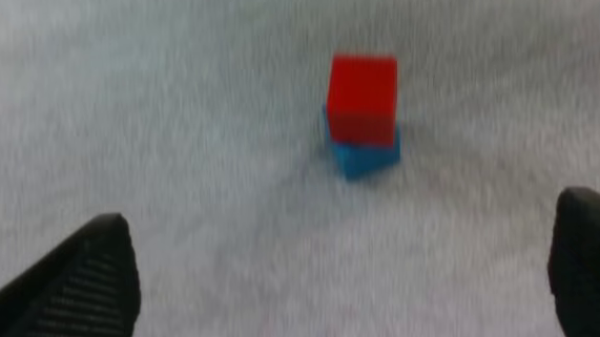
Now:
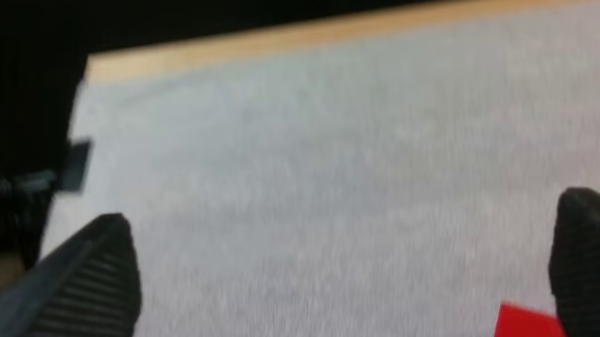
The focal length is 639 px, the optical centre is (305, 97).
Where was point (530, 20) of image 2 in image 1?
out of view
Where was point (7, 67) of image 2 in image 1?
out of view
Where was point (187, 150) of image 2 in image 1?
out of view
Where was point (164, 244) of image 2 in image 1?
out of view
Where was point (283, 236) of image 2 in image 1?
[122, 48]
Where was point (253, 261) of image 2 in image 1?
[95, 78]
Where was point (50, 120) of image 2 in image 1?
out of view
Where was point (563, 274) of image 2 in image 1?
on the gripper
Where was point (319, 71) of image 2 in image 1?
out of view
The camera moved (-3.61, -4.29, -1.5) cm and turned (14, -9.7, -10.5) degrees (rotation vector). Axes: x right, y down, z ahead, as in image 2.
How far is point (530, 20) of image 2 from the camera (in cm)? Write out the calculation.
In image 1: out of view, so can't triangulate
Depth by eye ~ 64.8 cm
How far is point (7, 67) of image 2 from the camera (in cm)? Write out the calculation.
In image 1: out of view, so can't triangulate
Depth by eye ~ 117.6 cm
